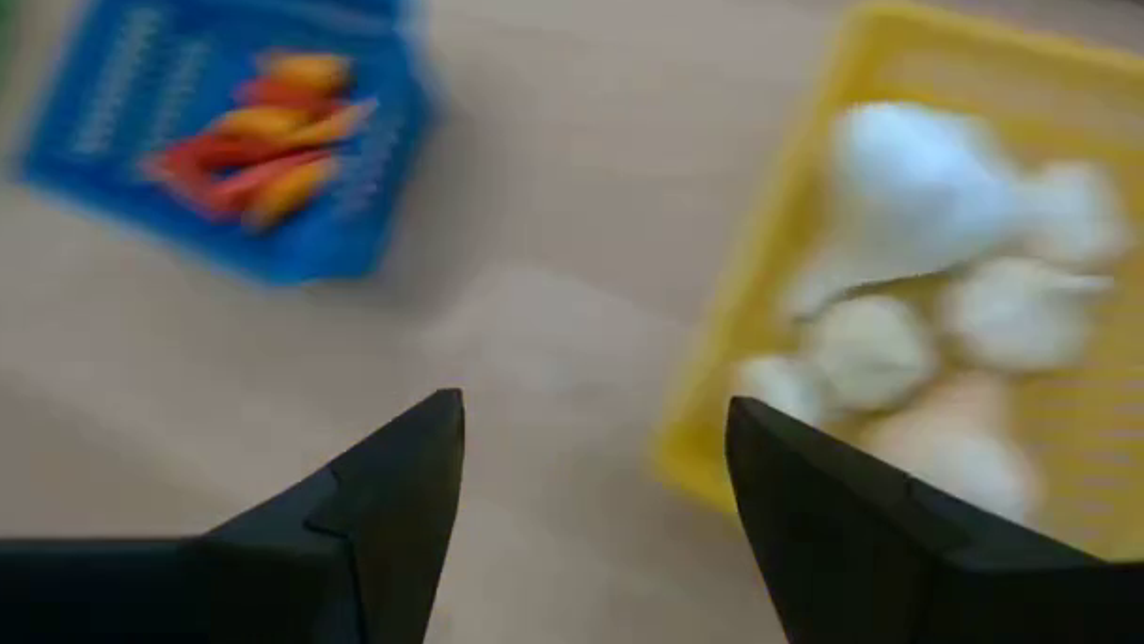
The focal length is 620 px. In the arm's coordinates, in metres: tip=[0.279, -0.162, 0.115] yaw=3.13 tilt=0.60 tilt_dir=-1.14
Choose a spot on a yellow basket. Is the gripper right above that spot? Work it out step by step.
Yellow basket: pixel (1054, 89)
Spot straight below the gripper: (667, 418)
Offset right in the picture: about 0.113 m
Offset up in the picture: about 0.089 m
Picture right, in the arm's axes = (cos(yaw), sin(yaw)) = (cos(3.13), sin(3.13)) = (-1.000, 0.012)
Picture up, in the arm's axes = (-sin(yaw), cos(yaw)) = (-0.012, -1.000)
Move = offset right * picture right + offset up * picture up = 0.113 * (-1.000, 0.012) + 0.089 * (-0.012, -1.000) = (-0.114, -0.088) m
Goal = tip + move = (0.279, -0.162) + (-0.114, -0.088) = (0.165, -0.250) m
Length of the move = sqrt((-0.114)^2 + (-0.088)^2) = 0.144 m
Lined up (within 0.02 m)? 0.144 >= 0.02, so no
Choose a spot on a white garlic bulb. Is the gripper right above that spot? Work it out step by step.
White garlic bulb: pixel (870, 349)
Spot straight below the gripper: (667, 418)
Offset right in the picture: about 0.064 m
Offset up in the picture: about 0.020 m
Picture right, in the arm's axes = (cos(yaw), sin(yaw)) = (cos(3.13), sin(3.13)) = (-1.000, 0.012)
Picture up, in the arm's axes = (-sin(yaw), cos(yaw)) = (-0.012, -1.000)
Move = offset right * picture right + offset up * picture up = 0.064 * (-1.000, 0.012) + 0.020 * (-0.012, -1.000) = (-0.064, -0.019) m
Goal = tip + move = (0.279, -0.162) + (-0.064, -0.019) = (0.215, -0.181) m
Length of the move = sqrt((-0.064)^2 + (-0.019)^2) = 0.067 m
Lined up (within 0.02 m)? 0.067 >= 0.02, so no
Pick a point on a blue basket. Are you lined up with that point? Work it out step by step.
Blue basket: pixel (179, 27)
Spot straight below the gripper: (667, 418)
Offset right in the picture: about -0.215 m
Offset up in the picture: about 0.180 m
Picture right, in the arm's axes = (cos(yaw), sin(yaw)) = (cos(3.13), sin(3.13)) = (-1.000, 0.012)
Picture up, in the arm's axes = (-sin(yaw), cos(yaw)) = (-0.012, -1.000)
Move = offset right * picture right + offset up * picture up = -0.215 * (-1.000, 0.012) + 0.180 * (-0.012, -1.000) = (0.213, -0.183) m
Goal = tip + move = (0.279, -0.162) + (0.213, -0.183) = (0.492, -0.345) m
Length of the move = sqrt(0.213^2 + (-0.183)^2) = 0.281 m
Lined up (within 0.02 m)? 0.281 >= 0.02, so no
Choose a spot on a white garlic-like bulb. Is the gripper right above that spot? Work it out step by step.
White garlic-like bulb: pixel (1079, 236)
Spot straight below the gripper: (667, 418)
Offset right in the picture: about 0.120 m
Offset up in the picture: about 0.051 m
Picture right, in the arm's axes = (cos(yaw), sin(yaw)) = (cos(3.13), sin(3.13)) = (-1.000, 0.012)
Picture up, in the arm's axes = (-sin(yaw), cos(yaw)) = (-0.012, -1.000)
Move = offset right * picture right + offset up * picture up = 0.120 * (-1.000, 0.012) + 0.051 * (-0.012, -1.000) = (-0.121, -0.050) m
Goal = tip + move = (0.279, -0.162) + (-0.121, -0.050) = (0.158, -0.212) m
Length of the move = sqrt((-0.121)^2 + (-0.050)^2) = 0.131 m
Lined up (within 0.02 m)? 0.131 >= 0.02, so no
